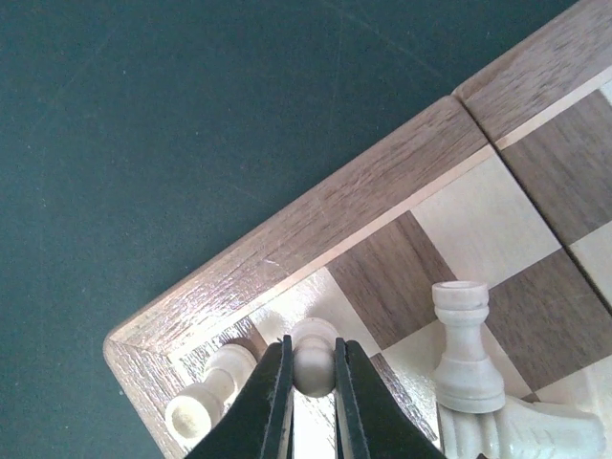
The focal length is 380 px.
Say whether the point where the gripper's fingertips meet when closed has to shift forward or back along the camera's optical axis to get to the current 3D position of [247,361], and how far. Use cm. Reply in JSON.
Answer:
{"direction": "forward", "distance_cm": 2.0}

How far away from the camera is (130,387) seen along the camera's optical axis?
0.428 feet

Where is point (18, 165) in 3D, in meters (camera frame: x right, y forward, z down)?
(-0.125, 0.164, -0.029)

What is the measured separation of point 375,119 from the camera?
13.2 centimetres

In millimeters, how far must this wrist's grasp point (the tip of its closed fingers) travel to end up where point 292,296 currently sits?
24

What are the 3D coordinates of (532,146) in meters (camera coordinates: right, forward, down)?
(0.061, 0.099, -0.022)

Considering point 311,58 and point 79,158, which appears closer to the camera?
point 311,58

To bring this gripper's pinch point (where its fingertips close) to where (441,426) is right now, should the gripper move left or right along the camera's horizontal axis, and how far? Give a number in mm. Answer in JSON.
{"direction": "right", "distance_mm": 34}

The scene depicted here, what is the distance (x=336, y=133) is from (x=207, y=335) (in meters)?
0.082

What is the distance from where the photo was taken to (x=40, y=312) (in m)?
0.166

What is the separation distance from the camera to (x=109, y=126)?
153 mm

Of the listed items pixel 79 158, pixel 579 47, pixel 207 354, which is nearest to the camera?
pixel 579 47

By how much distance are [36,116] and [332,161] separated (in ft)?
0.428

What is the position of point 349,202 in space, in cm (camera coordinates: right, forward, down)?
(1.4, 11.0, -0.8)

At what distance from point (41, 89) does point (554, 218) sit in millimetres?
198

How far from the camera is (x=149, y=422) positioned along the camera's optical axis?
0.426 feet

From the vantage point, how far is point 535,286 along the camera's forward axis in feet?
0.331

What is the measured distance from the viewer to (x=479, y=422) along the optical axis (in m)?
0.094

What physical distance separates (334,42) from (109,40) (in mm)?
92

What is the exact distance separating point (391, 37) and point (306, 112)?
0.126ft

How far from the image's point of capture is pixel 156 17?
0.146m

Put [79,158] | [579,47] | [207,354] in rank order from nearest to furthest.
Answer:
[579,47], [207,354], [79,158]

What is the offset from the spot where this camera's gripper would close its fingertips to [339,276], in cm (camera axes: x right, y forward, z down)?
(0.8, 1.6, -1.9)

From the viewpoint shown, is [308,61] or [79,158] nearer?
[308,61]

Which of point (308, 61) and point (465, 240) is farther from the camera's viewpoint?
point (308, 61)

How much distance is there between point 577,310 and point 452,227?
0.039m

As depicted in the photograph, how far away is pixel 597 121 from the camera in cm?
9.6
